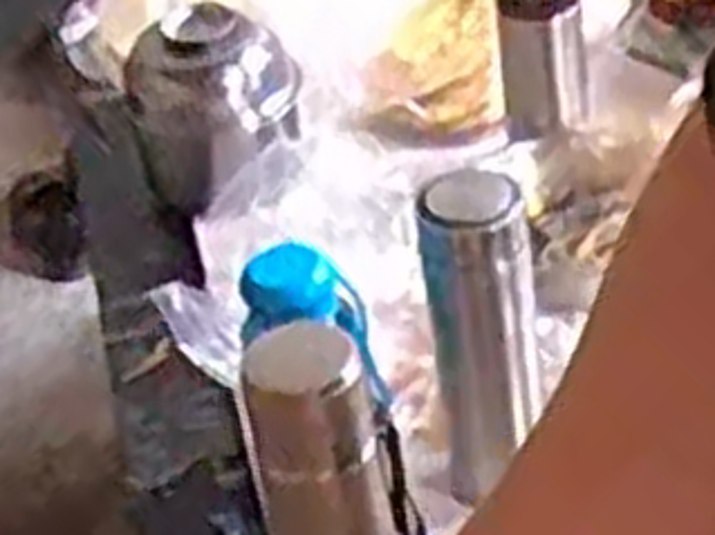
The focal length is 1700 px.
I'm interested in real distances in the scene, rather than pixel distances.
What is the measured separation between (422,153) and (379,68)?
0.143m

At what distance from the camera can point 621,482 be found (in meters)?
0.595

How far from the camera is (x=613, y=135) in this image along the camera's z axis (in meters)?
1.335

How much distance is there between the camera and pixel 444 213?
0.997m

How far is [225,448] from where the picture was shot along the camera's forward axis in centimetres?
125.6

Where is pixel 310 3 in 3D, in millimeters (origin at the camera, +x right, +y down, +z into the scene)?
(-44, -249, 1617)

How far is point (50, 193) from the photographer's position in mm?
2673

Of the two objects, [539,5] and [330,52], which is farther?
[330,52]

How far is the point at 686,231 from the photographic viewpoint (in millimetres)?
577

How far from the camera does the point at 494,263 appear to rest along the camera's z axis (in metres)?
0.998

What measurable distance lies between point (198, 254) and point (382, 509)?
1.622 ft

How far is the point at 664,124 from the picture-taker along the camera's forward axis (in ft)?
4.338

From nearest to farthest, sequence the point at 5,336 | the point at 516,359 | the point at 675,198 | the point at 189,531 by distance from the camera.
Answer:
the point at 675,198 → the point at 516,359 → the point at 189,531 → the point at 5,336

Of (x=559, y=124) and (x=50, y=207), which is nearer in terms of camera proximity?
(x=559, y=124)

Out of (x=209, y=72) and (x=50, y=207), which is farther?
(x=50, y=207)

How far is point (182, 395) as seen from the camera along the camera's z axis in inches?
50.16

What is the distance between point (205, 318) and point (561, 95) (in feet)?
1.168

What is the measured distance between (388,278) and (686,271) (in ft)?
2.215

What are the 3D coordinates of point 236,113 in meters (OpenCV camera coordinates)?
(-0.098, -0.126, 1.396)

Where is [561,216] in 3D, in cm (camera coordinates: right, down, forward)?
(15.8, -4.0, 130.9)

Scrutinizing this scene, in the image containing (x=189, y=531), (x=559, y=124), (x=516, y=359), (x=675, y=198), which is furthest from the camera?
(x=559, y=124)

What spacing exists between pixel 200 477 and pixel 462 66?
20.65 inches

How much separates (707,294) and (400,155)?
848 millimetres
